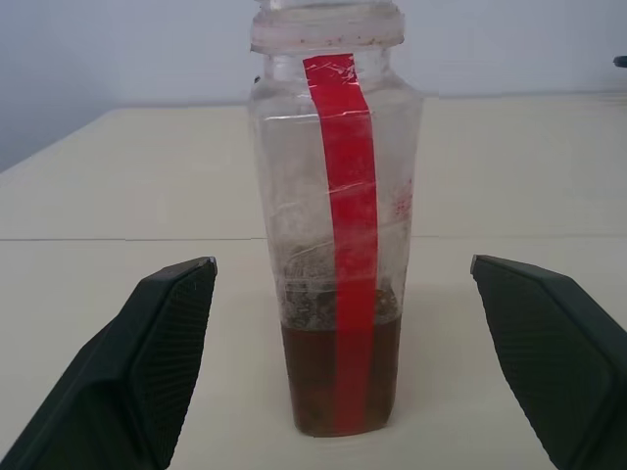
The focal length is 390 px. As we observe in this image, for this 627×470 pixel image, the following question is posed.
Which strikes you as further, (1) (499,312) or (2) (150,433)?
(1) (499,312)

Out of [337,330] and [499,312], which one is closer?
[499,312]

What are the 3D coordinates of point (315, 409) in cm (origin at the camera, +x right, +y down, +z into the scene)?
(0.1, 6.5, 14.5)

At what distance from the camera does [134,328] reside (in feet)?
0.208

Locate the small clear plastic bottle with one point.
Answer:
[338, 226]

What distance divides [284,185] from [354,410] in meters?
0.093

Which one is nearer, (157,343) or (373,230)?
(157,343)

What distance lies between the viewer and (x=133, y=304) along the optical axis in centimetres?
6.9

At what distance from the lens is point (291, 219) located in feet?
0.360

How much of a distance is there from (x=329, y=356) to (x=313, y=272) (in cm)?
3.4

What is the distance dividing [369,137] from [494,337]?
0.056 m

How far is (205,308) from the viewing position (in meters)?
0.090

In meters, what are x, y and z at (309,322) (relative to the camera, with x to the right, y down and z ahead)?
(-0.001, 0.028, 0.126)

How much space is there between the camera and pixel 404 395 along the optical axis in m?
0.159

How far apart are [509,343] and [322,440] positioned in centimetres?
9.4

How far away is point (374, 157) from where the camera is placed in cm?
9.8

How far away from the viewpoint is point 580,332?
0.063m

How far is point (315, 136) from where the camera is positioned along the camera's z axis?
0.313 ft
